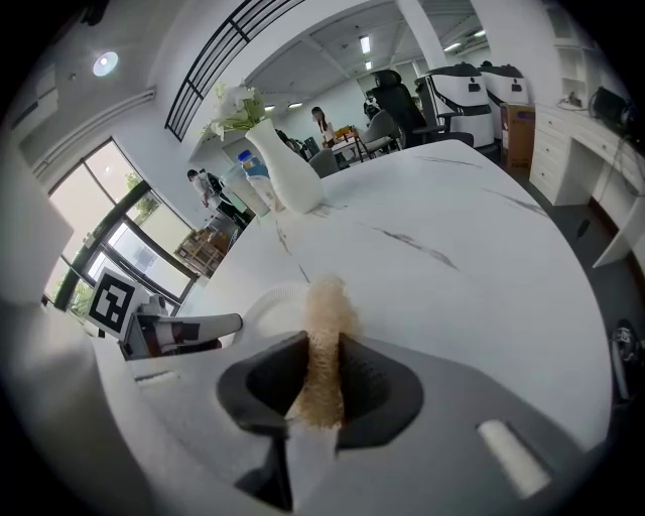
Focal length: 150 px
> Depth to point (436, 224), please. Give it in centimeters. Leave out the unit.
15.2
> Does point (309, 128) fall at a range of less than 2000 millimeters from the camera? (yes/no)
No
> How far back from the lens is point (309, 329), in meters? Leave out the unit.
0.094
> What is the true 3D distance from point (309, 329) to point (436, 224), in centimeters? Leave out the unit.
17.5
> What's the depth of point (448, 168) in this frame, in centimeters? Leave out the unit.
20.1
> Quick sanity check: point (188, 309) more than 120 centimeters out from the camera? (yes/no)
Yes
